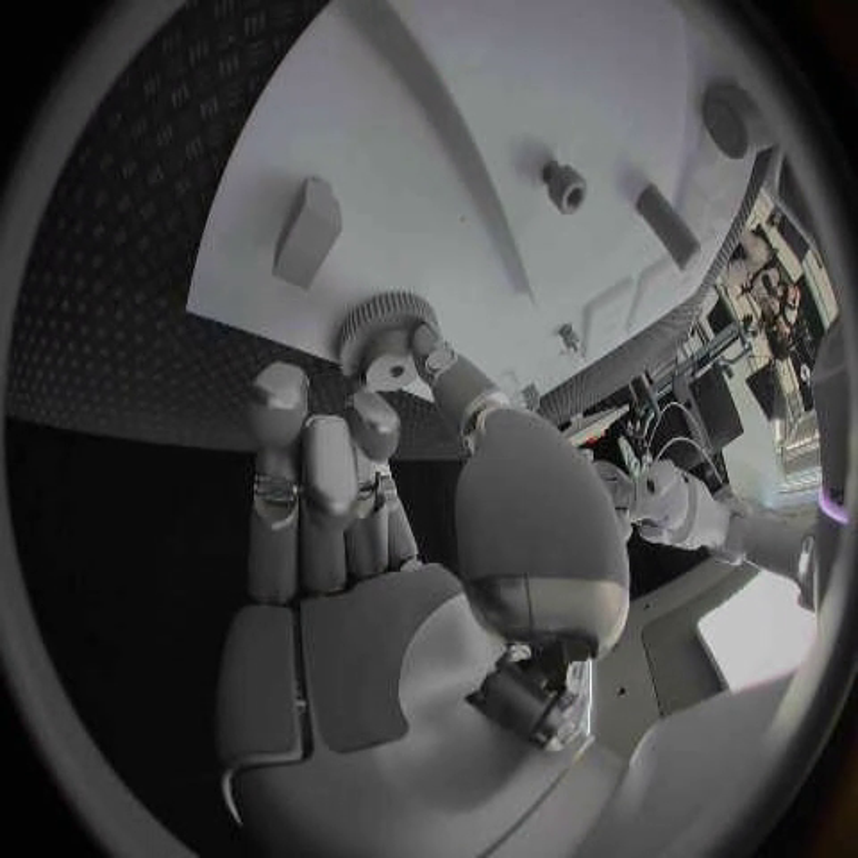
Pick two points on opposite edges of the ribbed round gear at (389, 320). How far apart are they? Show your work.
Real size ≈ 5.1 cm
Opposite edges: (337, 351), (426, 300)
Size in the image = √((426 − 337)² + (351 − 300)²) = 103 px
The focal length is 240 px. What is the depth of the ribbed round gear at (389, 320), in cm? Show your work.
Distance = focal length × real size ÷ size in the image = 240 × 5.1 ÷ 103 = 11.9 cm
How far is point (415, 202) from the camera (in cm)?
7.7
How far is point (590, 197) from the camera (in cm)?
7.3
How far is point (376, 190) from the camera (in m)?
0.07
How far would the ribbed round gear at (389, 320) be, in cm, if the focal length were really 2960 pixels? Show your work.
Distance = focal length × real size ÷ size in the image = 2960 × 5.1 ÷ 103 = 146.6 cm
